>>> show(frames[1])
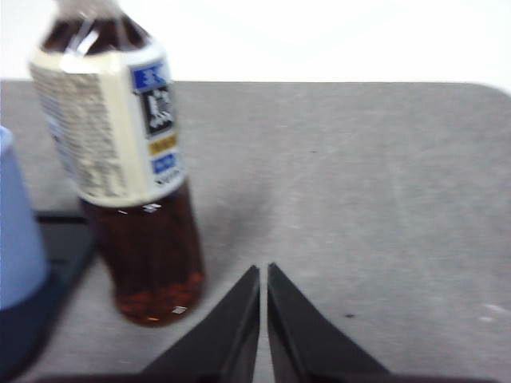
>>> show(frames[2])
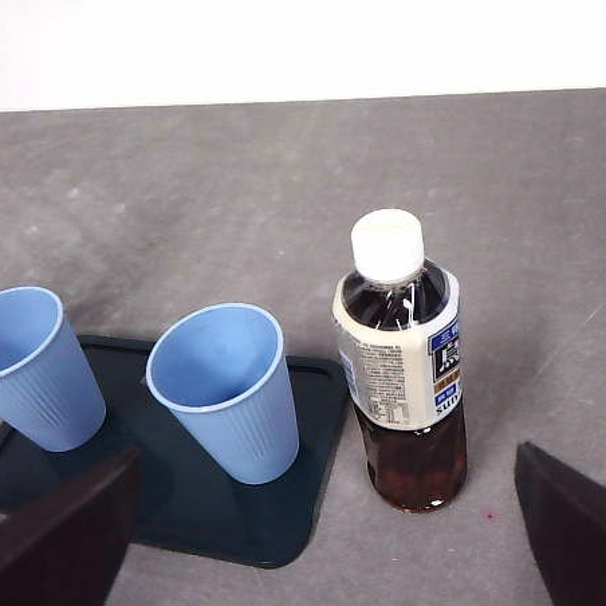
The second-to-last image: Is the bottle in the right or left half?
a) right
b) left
b) left
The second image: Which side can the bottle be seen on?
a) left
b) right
b) right
